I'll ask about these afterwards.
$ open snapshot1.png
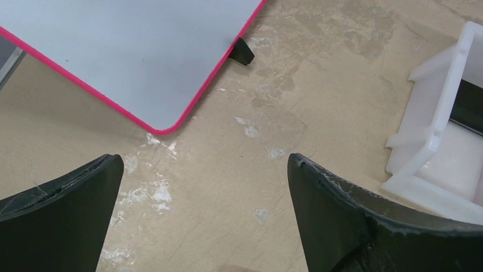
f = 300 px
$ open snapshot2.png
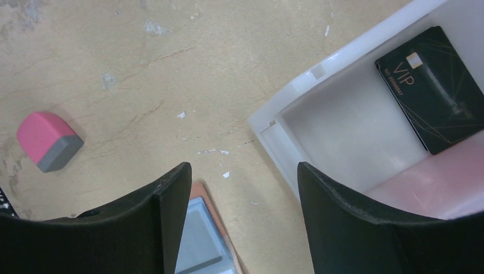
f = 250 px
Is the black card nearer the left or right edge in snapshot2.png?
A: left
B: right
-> B
